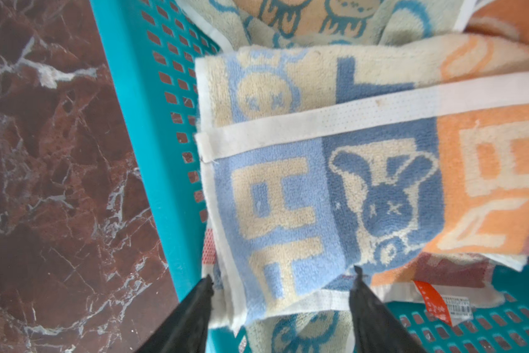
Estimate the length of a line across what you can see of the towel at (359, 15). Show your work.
Physical size ~ 16.5 cm
Edges: (187, 15), (470, 15)
Apparent size = 470 - 187 = 283 px
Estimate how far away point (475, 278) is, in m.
0.175
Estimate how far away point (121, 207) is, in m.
0.217
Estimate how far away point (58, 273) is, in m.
0.227
